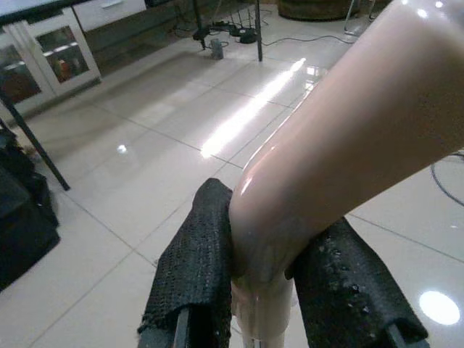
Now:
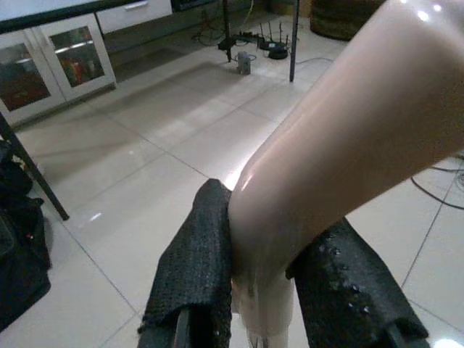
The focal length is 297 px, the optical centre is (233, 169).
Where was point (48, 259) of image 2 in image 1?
[56, 220]
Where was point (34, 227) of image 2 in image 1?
[41, 198]
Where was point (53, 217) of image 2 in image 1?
[56, 190]
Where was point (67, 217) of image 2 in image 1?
[68, 188]
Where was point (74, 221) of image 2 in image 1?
[75, 191]
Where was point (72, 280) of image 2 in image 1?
[78, 234]
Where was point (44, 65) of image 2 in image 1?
[33, 64]
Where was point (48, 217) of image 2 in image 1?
[51, 190]
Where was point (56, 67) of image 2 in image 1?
[45, 65]
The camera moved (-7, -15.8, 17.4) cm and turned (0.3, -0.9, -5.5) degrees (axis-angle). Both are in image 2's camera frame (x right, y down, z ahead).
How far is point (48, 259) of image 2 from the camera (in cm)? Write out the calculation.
Match in image 1: (56, 220)
Lens distortion: small
Without the rotation = (56, 220) rotated by (-0.3, 0.9, 5.5) degrees = (58, 204)
Disparity in y = 204 − 259 = -55 px
Pixels from centre = 204 − 169 = 35 px
Depth = (focal length × move down − pixels from centre × move ahead) / disparity = (297 × (-15.8) − 35 × 17.4) / (-55) = (-4692.6 − 609) / (-55) = -5301.6 / (-55) = 96.4 cm
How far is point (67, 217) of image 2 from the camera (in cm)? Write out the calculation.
Match in image 1: (68, 188)
Lens distortion: small
Without the rotation = (68, 188) rotated by (-0.3, 0.9, 5.5) degrees = (73, 174)
Disparity in y = 174 − 217 = -43 px
Pixels from centre = 174 − 169 = 5 px
Depth = (focal length × move down − pixels from centre × move ahead) / disparity = (297 × (-15.8) − 5 × 17.4) / (-43) = (-4692.6 − 87) / (-43) = -4779.6 / (-43) = 111.2 cm
